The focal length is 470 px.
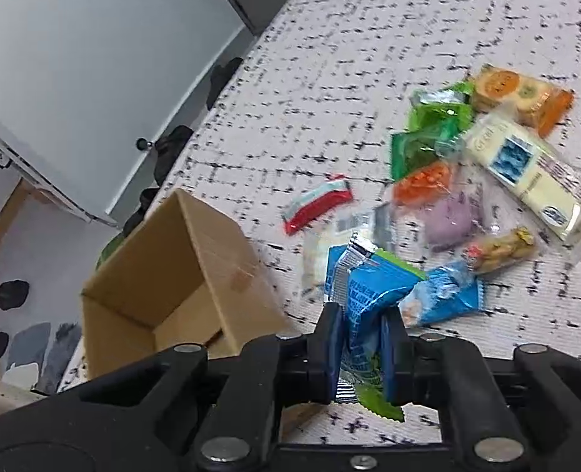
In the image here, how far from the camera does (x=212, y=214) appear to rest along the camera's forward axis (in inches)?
16.19

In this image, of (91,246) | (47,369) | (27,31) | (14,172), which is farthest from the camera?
(14,172)

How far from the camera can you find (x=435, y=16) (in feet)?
1.594

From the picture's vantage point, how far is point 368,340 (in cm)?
13.1

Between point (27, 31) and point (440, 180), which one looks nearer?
point (440, 180)

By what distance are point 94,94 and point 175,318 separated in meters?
1.215

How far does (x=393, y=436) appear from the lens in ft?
0.924

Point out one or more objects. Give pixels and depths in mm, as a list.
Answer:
- purple sweet (446, 219): 320 mm
- blue snack packet (363, 291): 138 mm
- long cream cracker pack (531, 179): 288 mm
- orange biscuit pack (523, 94): 331 mm

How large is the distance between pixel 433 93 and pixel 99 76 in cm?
134.2

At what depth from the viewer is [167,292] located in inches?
18.15

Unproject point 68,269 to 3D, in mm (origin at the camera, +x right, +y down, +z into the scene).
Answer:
(-862, 139, 1653)

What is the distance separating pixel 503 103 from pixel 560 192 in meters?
0.099

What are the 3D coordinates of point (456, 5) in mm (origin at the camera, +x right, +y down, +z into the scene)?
(188, -271, 474)

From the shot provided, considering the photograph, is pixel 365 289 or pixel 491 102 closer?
pixel 365 289

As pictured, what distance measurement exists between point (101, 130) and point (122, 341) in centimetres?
122.5

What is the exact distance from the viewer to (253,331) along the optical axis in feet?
0.977

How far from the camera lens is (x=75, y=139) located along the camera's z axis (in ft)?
4.614

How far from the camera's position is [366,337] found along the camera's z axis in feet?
0.431
